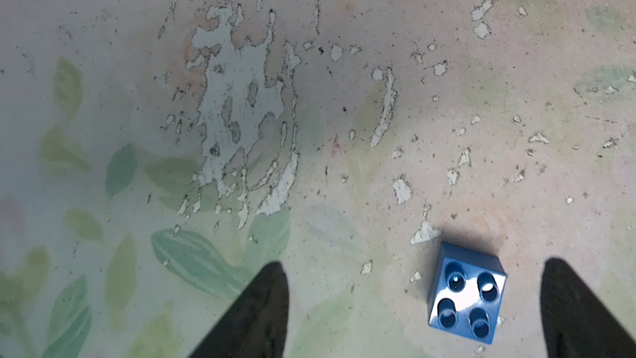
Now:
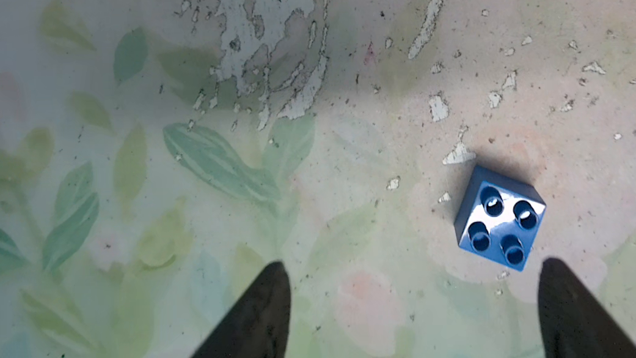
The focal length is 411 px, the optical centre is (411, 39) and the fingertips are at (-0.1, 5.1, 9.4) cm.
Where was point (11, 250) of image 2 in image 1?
out of view
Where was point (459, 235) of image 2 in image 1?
[430, 314]
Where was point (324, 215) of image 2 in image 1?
[303, 306]
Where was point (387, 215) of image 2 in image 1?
[363, 300]
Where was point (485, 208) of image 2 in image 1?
[449, 284]
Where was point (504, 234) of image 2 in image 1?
[471, 308]
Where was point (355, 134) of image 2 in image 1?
[328, 223]
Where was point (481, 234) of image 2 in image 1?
[448, 311]
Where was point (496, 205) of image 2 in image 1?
[459, 280]
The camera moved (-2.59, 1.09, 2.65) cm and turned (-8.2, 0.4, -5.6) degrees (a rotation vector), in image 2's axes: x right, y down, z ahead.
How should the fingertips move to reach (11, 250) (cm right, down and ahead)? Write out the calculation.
In image 1: out of view, so can't triangulate
Depth ≈ 21.2 cm
Right of the camera ≈ -20.6 cm
Down from the camera ≈ 10.0 cm
From the fingertips = (right, down, depth) - fingertips = (-20.6, 10.0, 21.2) - (-0.1, 5.1, 9.4) = (-20.5, 4.9, 11.8) cm
Would closing now pinch that exact spot? no
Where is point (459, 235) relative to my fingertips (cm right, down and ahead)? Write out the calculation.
In image 1: (430, 314)
Lens distortion: small
Without the rotation = (430, 314) rotated by (8.2, -0.4, 5.6) degrees = (404, 236)
Parallax in x = 404 - 459 = -55 px
Pixels from centre = 404 - 411 = -7 px
Depth = (focal length · move right - pixels from centre · move ahead) / parallax = (411 · (-2.59) - (-7) · 2.65) / (-55) = (-1064.49 - (-18.55)) / (-55) = -1045.94 / (-55) = 19.0 cm
Right of the camera ≈ 2.2 cm
Down from the camera ≈ 8.3 cm
From the fingertips = (right, down, depth) - fingertips = (2.2, 8.3, 19.0) - (-0.1, 5.1, 9.4) = (2.3, 3.2, 9.6) cm
Would closing now pinch that exact spot? no
